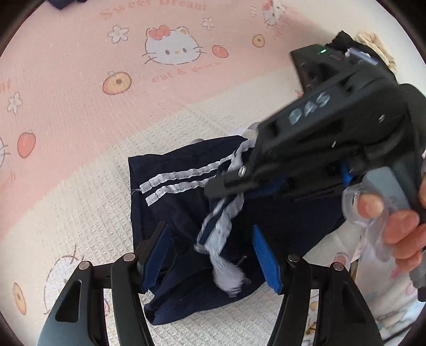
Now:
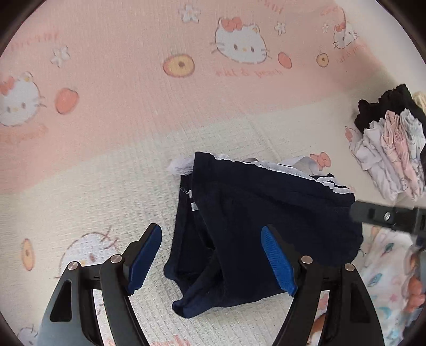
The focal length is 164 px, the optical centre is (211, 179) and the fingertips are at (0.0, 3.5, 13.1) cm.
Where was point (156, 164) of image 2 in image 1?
[106, 174]
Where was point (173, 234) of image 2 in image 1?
[132, 237]
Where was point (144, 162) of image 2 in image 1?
[96, 176]
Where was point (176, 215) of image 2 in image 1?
[131, 216]
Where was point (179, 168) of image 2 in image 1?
[127, 171]
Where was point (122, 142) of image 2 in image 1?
[76, 165]
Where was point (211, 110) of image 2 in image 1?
[152, 112]
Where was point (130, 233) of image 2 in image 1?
[93, 247]
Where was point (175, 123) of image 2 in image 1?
[120, 134]
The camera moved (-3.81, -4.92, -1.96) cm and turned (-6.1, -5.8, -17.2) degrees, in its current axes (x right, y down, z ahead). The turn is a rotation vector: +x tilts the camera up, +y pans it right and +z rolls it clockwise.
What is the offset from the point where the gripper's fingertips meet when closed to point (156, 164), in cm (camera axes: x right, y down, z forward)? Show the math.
Match in image 1: (106, 174)
Lens distortion: too large to triangulate
Depth by eye: about 23.9 cm
Right of the camera: about -8.3 cm
Down from the camera: about -2.4 cm
From the fingertips = (right, down, depth) - fingertips = (-8.3, -2.4, 23.9) - (0.0, 3.5, 13.1) = (-8.3, -5.9, 10.8) cm
Would closing now pinch that exact spot? no
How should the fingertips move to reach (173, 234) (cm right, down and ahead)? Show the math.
Match in image 1: (132, 237)
Lens distortion: significant, but it mostly cancels in the depth
Without the rotation = (132, 237) rotated by (6.1, 5.8, 17.2) degrees = (143, 195)
Disparity in y = 195 - 234 = -39 px
Pixels from centre = 195 - 179 = 16 px
Depth = (focal length * move down - pixels from centre * move ahead) / disparity = (164 * (-4.92) - 16 * (-1.96)) / (-39) = (-806.88 - (-31.36)) / (-39) = -775.52 / (-39) = 19.9 cm
Right of the camera: about -4.8 cm
Down from the camera: about 7.0 cm
From the fingertips = (right, down, depth) - fingertips = (-4.8, 7.0, 19.9) - (0.0, 3.5, 13.1) = (-4.8, 3.5, 6.8) cm
Would closing now pinch that exact spot? no
